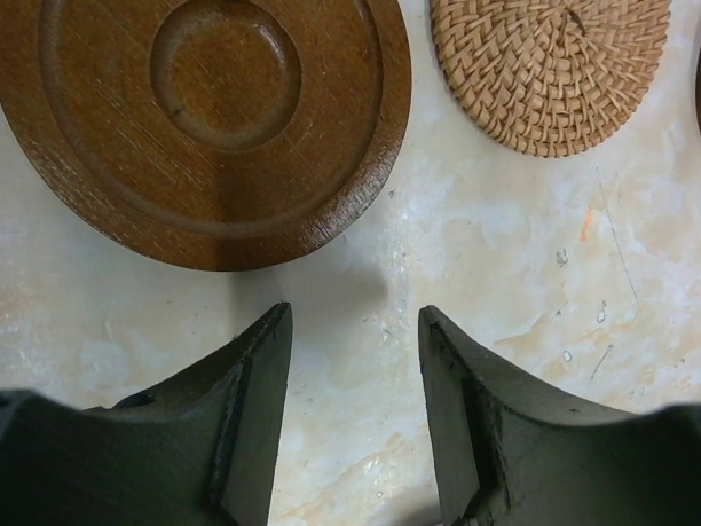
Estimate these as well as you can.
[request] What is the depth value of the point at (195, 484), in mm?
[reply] Approximately 63 millimetres.
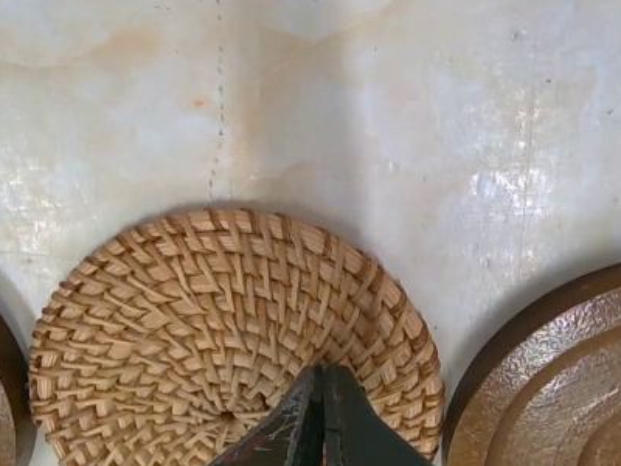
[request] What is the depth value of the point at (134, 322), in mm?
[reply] Approximately 147 millimetres.
